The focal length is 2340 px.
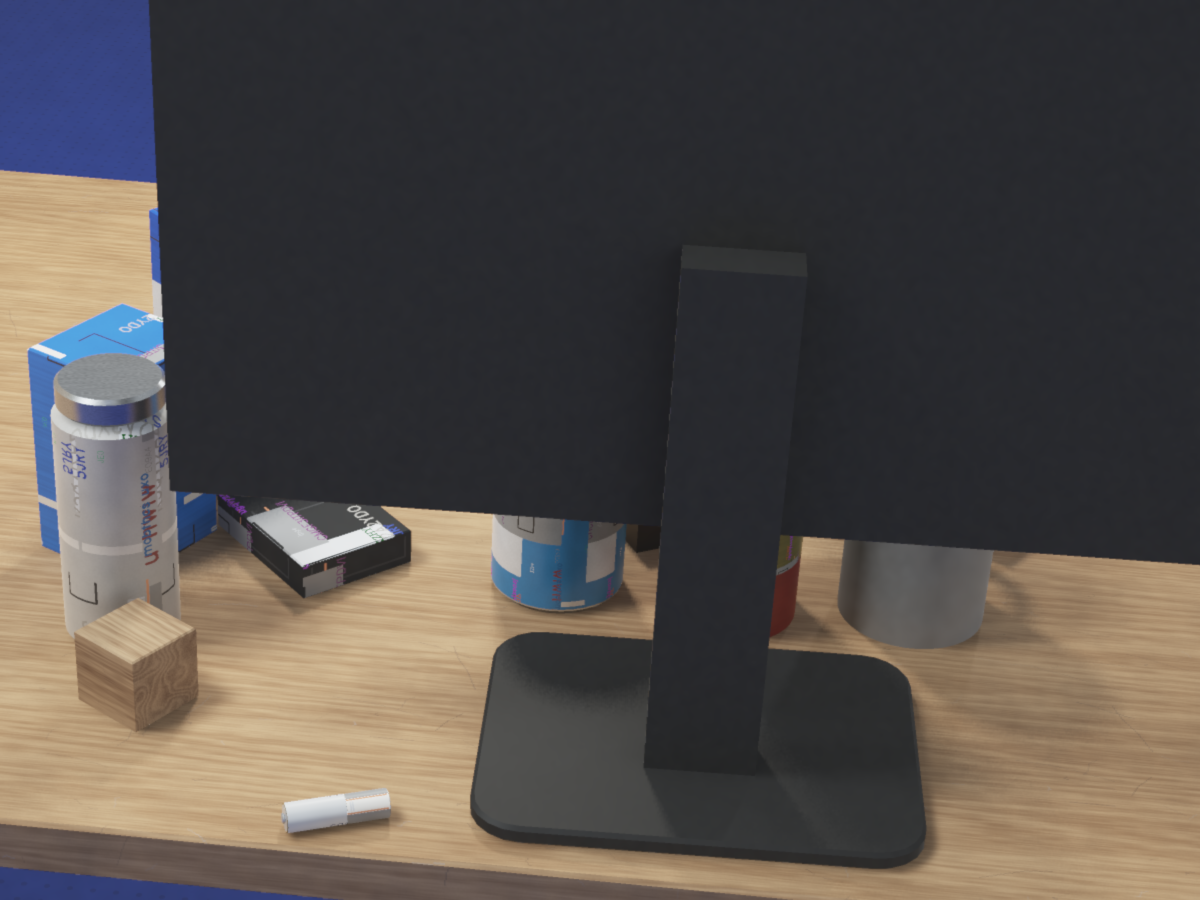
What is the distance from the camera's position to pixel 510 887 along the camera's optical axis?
1099mm

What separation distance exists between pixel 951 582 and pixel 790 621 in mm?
93

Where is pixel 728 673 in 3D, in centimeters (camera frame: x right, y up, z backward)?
(6.2, -10.7, -112.1)

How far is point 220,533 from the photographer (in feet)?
4.396

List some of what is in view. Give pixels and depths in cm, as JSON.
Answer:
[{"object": "monitor", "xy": [693, 338], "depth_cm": 103.5}, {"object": "cube", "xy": [136, 664], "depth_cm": 115.2}]

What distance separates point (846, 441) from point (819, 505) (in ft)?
0.120

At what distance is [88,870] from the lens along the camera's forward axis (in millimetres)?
1115

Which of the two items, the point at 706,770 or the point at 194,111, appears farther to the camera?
the point at 706,770

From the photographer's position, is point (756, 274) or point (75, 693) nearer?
point (756, 274)

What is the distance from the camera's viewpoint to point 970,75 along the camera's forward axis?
3.273 feet

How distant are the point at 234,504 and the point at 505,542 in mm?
165

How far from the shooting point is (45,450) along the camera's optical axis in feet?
4.205

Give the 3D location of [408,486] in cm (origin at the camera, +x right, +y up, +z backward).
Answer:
(-9.1, -1.7, -111.1)

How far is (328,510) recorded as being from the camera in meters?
1.326

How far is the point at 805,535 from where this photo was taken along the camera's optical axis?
1.112 m

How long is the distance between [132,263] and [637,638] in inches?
22.35

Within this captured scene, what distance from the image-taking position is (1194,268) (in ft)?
3.397

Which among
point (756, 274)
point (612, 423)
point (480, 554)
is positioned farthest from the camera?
point (480, 554)
